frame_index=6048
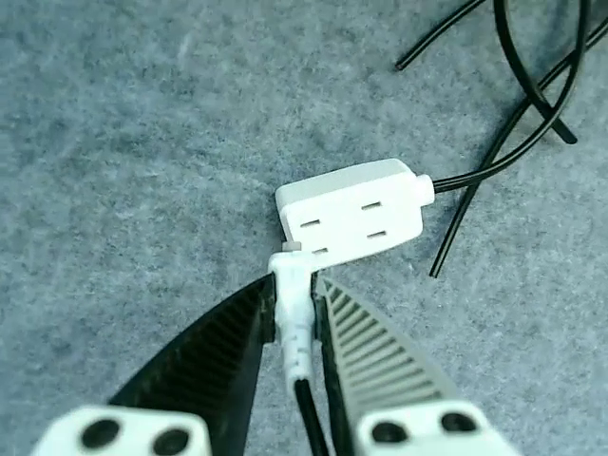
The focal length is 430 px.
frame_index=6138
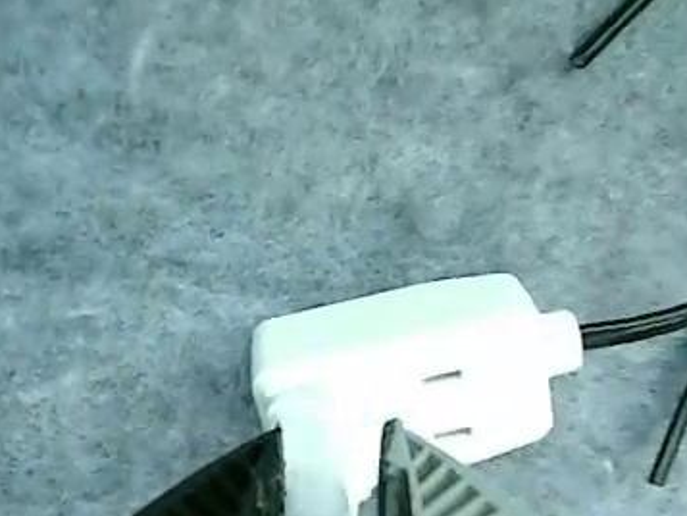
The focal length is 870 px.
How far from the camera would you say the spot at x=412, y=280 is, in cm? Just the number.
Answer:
16.8
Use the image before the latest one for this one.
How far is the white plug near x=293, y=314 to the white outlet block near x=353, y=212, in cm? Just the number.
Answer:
4.5
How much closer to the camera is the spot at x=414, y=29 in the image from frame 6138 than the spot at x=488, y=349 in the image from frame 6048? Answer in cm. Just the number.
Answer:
5.4
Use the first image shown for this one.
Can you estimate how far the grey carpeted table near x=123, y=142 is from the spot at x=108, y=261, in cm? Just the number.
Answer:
4.3
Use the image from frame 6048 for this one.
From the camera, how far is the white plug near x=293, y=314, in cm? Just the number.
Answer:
12.5
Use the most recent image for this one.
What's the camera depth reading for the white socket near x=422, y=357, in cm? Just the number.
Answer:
14.2
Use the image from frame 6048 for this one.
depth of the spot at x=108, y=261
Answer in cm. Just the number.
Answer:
15.7
